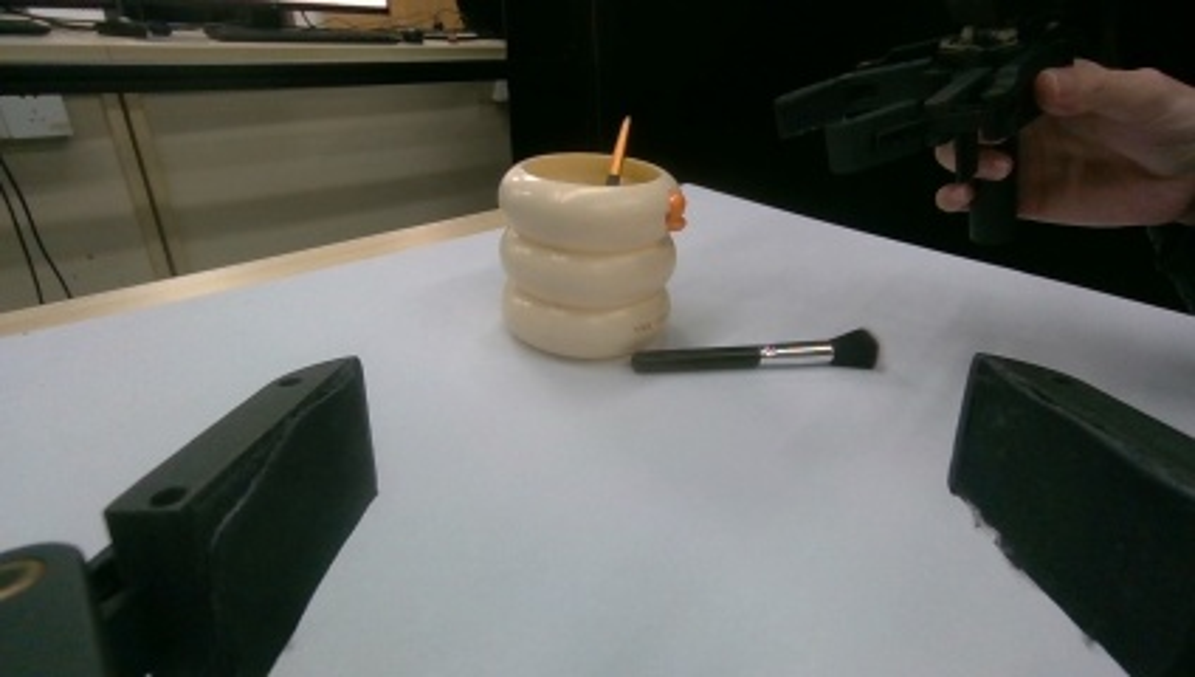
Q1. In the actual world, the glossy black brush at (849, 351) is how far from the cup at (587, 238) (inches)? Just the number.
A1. 6.6

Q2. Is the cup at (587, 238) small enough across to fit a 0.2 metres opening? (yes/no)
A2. Yes

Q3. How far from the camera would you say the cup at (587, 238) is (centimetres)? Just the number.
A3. 31.2

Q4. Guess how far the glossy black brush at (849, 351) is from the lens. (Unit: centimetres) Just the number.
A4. 35.6

